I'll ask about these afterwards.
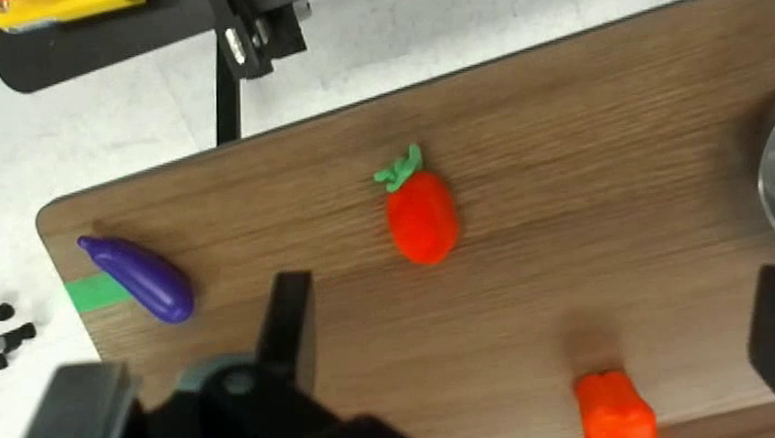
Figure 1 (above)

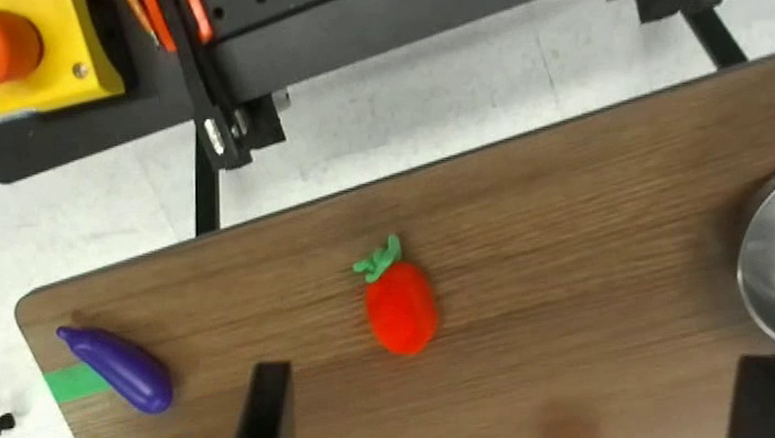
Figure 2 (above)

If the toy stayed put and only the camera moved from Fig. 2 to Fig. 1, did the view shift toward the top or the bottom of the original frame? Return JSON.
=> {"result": "the bottom"}
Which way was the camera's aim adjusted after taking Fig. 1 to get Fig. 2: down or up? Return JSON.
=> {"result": "up"}
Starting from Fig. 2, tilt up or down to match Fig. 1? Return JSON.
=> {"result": "down"}
